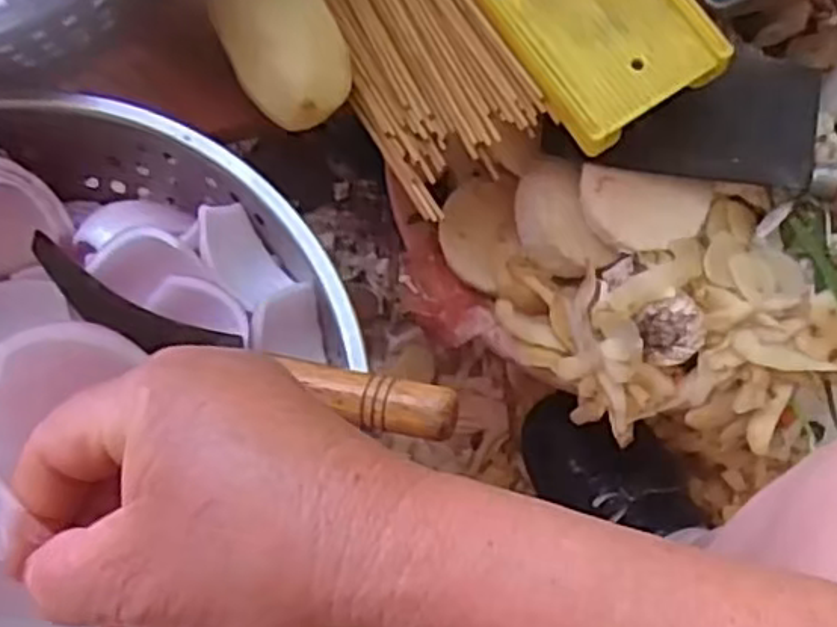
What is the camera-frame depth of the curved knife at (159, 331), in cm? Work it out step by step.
Edges: (38, 262), (458, 422)
True span parallel to the image plane ≈ 20.9 cm
Span in the image = √((458 − 38)² + (422 − 262)²) = 449 px
Focal length ≈ 910 px
Depth = focal length × true span ÷ span in the image = 910 × 20.9 ÷ 449 = 42.4 cm
